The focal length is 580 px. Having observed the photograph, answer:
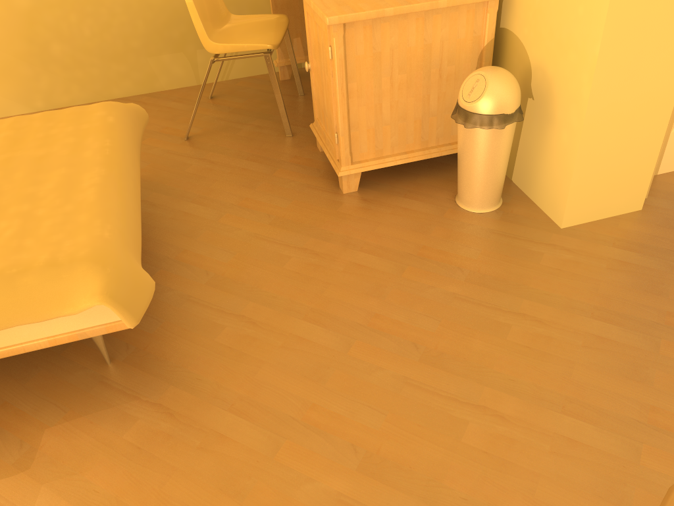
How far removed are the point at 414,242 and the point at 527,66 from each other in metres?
0.76

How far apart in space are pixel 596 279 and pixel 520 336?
1.27 feet

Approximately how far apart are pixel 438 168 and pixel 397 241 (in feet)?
1.81

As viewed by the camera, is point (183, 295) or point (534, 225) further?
point (534, 225)

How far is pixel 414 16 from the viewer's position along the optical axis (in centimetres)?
209

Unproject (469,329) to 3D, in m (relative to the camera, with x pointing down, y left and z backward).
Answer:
(0.23, -0.40, -1.78)

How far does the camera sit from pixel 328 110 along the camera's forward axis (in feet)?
7.71

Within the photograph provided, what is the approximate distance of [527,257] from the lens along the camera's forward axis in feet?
6.66

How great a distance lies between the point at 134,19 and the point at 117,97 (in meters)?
0.46

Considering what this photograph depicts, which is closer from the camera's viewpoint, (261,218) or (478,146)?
(478,146)

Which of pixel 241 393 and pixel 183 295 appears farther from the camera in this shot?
pixel 183 295

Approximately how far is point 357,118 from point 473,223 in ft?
1.97

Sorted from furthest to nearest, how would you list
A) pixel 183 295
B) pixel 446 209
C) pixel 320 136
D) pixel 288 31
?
pixel 288 31 > pixel 320 136 > pixel 446 209 > pixel 183 295

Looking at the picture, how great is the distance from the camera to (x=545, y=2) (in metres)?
1.94

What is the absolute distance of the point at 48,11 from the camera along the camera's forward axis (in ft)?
9.99

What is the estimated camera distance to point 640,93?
1881mm

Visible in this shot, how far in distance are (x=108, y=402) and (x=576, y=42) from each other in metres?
1.78

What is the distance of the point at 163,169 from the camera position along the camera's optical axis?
2.69 metres

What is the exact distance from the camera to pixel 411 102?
2.29 metres

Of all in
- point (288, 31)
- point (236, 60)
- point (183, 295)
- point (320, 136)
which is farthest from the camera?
point (236, 60)

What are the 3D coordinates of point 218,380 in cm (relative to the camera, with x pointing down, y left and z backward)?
(37, 34, -168)

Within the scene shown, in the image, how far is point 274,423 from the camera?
1558mm

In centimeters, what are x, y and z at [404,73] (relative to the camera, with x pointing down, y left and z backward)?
(-68, -25, -221)
